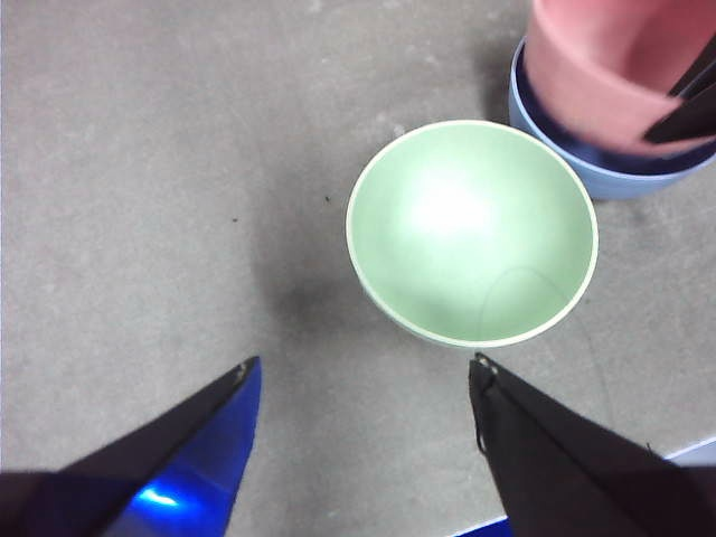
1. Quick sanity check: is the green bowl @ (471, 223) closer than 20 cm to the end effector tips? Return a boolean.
False
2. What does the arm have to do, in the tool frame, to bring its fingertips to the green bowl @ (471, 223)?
7.7 cm right / 3.0 cm down / 26.3 cm forward
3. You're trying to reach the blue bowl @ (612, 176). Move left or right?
Right
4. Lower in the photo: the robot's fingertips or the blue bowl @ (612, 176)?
The robot's fingertips
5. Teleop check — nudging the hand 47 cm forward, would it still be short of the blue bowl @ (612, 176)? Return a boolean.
False
